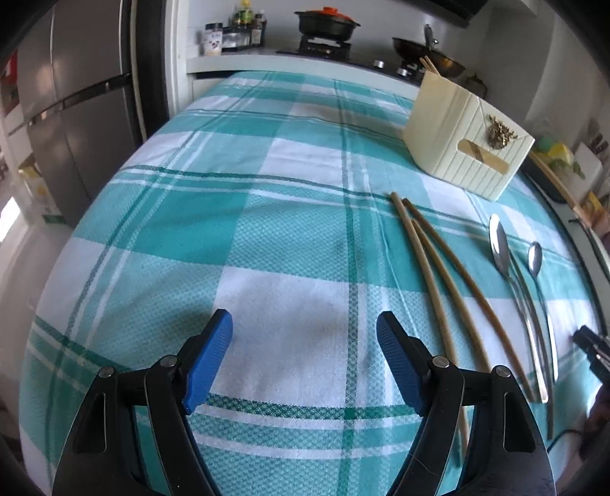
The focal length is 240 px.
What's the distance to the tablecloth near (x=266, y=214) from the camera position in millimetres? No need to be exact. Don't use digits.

one hundred seventy-one millimetres

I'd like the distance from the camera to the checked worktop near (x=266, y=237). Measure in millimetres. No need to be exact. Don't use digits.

one hundred fifty-eight millimetres

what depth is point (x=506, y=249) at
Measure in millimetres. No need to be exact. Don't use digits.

one hundred seventy-eight millimetres

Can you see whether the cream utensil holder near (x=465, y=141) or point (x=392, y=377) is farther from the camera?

the cream utensil holder near (x=465, y=141)

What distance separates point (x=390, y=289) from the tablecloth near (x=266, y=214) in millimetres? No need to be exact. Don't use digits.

one hundred two millimetres

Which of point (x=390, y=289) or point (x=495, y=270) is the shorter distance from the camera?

point (x=390, y=289)

